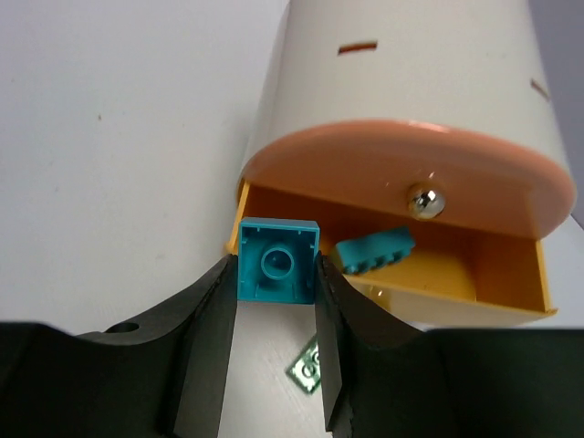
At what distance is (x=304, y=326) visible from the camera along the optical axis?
37.7 cm

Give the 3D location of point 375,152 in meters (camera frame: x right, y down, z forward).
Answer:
(0.044, -0.038, 0.189)

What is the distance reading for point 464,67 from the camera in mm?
194

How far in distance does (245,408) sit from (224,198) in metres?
0.23

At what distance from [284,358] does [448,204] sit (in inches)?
9.09

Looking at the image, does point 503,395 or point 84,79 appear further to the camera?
point 84,79

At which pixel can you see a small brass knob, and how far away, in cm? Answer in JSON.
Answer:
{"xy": [422, 202], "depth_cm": 20.3}

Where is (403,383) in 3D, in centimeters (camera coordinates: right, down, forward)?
(1.4, 2.0, 4.4)

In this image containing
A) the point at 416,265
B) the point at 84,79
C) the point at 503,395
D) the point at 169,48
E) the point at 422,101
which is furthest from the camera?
the point at 169,48

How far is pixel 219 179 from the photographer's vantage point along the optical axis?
0.43 metres

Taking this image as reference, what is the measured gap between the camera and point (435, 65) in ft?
0.64

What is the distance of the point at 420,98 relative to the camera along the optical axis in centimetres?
18.4

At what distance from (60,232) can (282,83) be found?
0.979ft

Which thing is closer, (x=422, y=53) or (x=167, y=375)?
(x=167, y=375)

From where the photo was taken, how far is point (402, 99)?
0.606 ft

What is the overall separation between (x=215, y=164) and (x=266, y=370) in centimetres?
24.2

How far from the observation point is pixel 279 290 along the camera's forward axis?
0.15 meters

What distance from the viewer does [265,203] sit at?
0.30m
